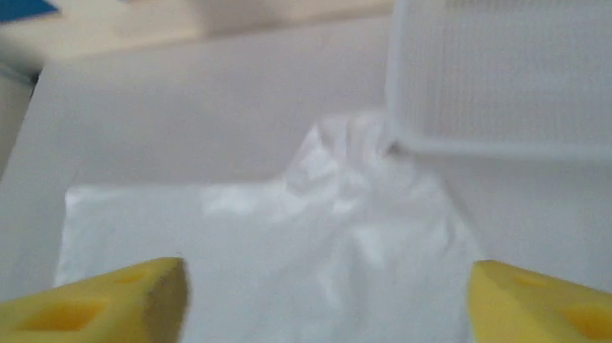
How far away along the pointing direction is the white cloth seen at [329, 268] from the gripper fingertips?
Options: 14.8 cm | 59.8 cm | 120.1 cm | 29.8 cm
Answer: 29.8 cm
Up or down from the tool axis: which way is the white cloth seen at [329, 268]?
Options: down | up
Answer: down
